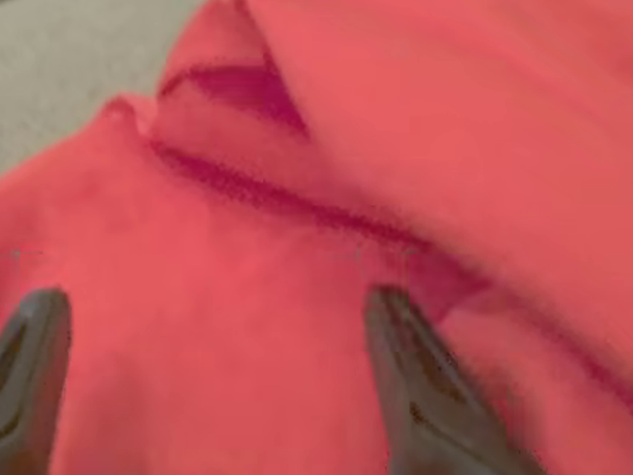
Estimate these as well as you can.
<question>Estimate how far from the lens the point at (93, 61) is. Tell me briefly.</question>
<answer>Close to 18.8 cm.</answer>
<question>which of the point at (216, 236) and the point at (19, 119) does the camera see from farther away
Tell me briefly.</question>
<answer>That would be the point at (19, 119).</answer>
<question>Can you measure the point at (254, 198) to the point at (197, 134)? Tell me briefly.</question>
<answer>About 1.7 cm apart.</answer>
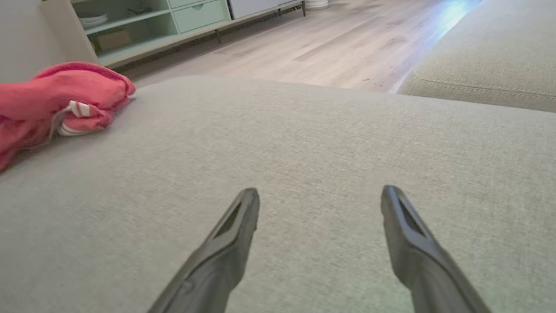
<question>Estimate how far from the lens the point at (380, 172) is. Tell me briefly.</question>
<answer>Close to 21.7 cm.</answer>
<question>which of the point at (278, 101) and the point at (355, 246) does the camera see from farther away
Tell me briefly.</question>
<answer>That would be the point at (278, 101).</answer>
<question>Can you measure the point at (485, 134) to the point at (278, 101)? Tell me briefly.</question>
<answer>About 23.1 cm apart.</answer>
